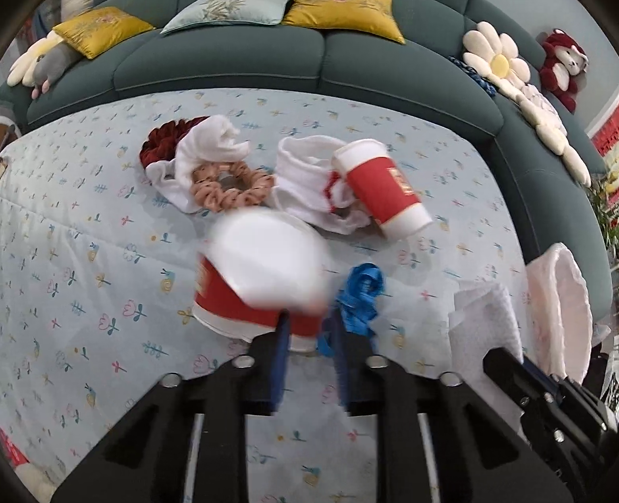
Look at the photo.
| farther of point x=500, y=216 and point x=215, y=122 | point x=500, y=216 |
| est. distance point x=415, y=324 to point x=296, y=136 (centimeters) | 23.4 |
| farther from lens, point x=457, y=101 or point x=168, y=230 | point x=457, y=101 |
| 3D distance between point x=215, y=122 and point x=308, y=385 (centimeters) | 20.6 |
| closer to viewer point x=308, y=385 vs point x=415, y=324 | point x=308, y=385 |
